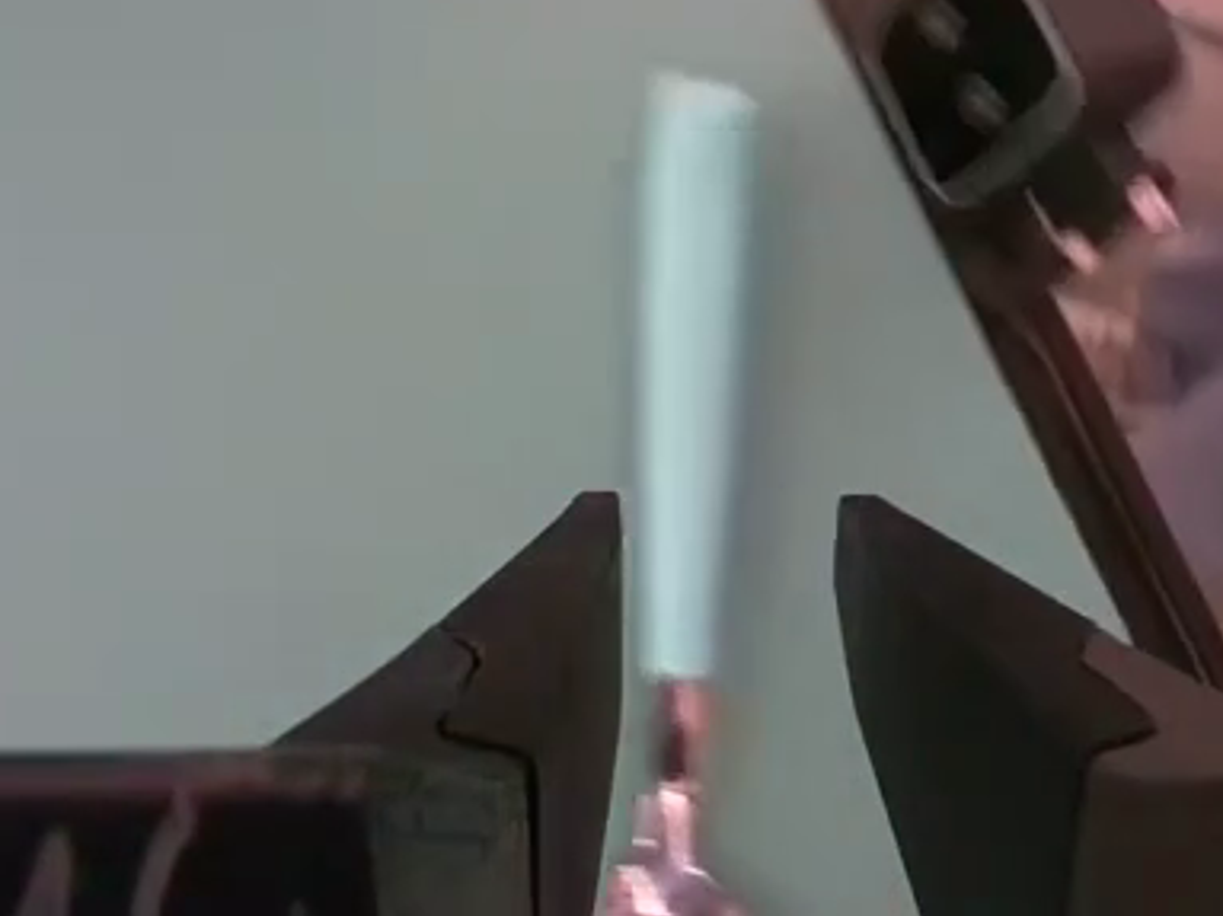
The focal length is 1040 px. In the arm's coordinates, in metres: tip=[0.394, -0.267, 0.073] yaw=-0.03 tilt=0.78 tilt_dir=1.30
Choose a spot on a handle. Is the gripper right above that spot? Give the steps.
Handle: pixel (691, 378)
Spot straight below the gripper: (607, 634)
Gap right in the picture: about 0.013 m
Gap up in the picture: about 0.043 m
Picture right, in the arm's axes = (cos(yaw), sin(yaw)) = (cos(-0.03), sin(-0.03)) = (1.000, -0.030)
Picture up, in the arm's axes = (-sin(yaw), cos(yaw)) = (0.030, 1.000)
Move = gap right * picture right + gap up * picture up = 0.013 * (1.000, -0.030) + 0.043 * (0.030, 1.000) = (0.014, 0.043) m
Target = tip + move = (0.394, -0.267) + (0.014, 0.043) = (0.408, -0.224) m
Length of the move = sqrt(0.014^2 + 0.043^2) = 0.045 m
Lined up (within 0.02 m)? 0.045 >= 0.02, so no
